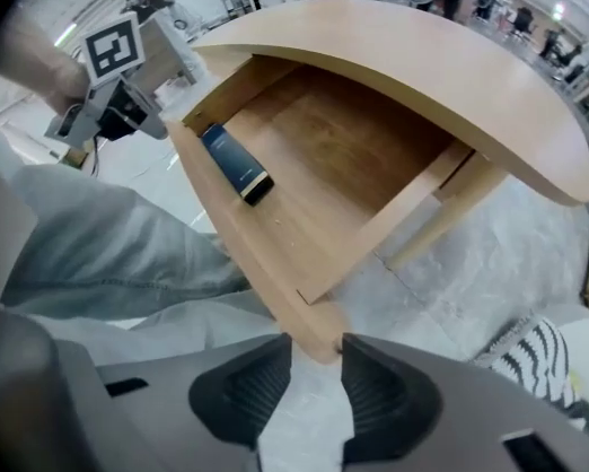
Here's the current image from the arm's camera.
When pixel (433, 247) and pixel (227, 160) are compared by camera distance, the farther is pixel (433, 247).
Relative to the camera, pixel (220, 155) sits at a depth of 245 millimeters.
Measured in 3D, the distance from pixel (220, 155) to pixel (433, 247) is 608 millimeters.
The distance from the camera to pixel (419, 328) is 389 millimeters.
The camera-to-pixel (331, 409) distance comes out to 384 millimeters.
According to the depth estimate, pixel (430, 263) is 430 millimeters from the camera.
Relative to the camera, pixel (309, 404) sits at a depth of 406 millimeters.
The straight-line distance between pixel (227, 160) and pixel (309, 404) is 693 millimeters.
